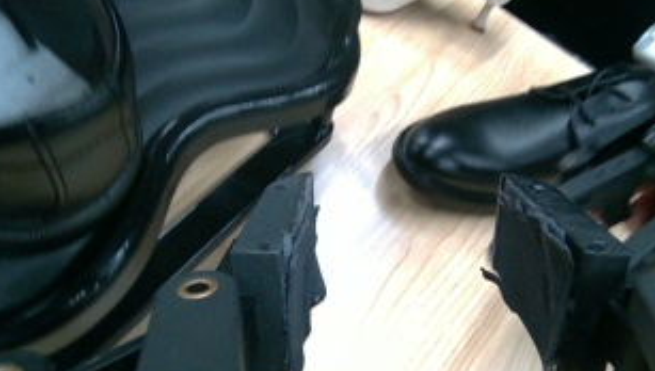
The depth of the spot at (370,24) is 18.6 inches.
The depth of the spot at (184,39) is 10.0 inches.
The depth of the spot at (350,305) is 12.1 inches.
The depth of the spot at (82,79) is 7.0 inches.
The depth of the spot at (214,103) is 9.5 inches.
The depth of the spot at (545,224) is 3.2 inches.
